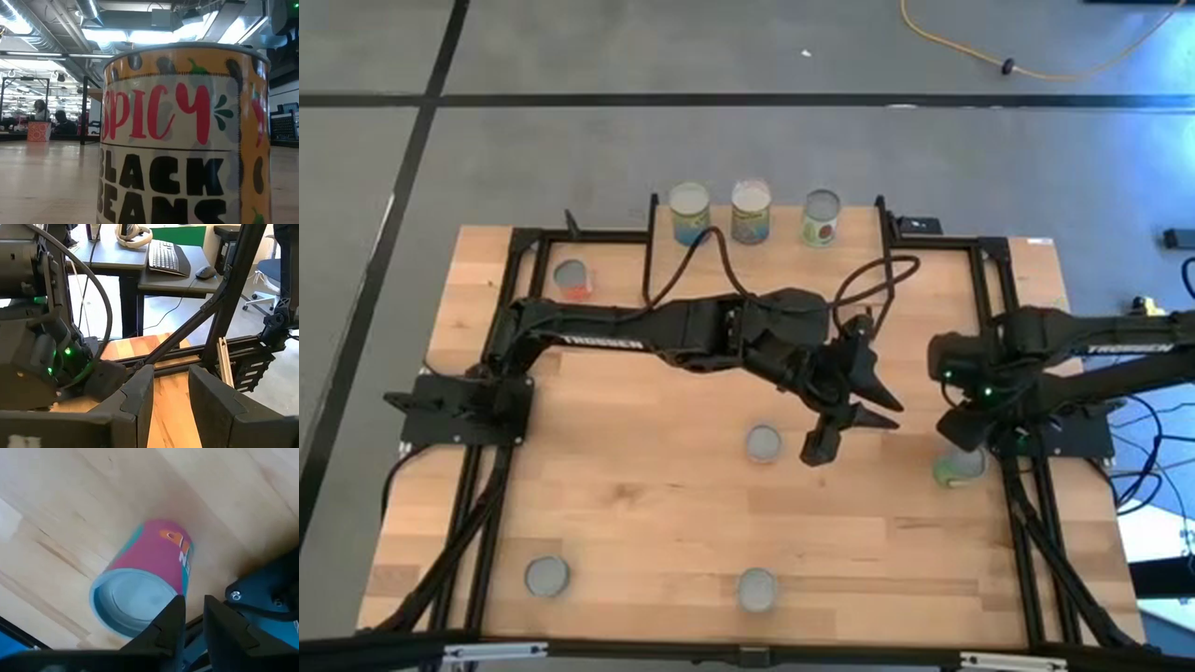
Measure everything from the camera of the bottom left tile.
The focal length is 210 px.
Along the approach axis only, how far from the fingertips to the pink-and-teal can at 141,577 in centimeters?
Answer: about 2.5cm
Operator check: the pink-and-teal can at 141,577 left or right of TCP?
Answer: left
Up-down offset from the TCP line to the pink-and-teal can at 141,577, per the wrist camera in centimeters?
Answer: up 0.3cm
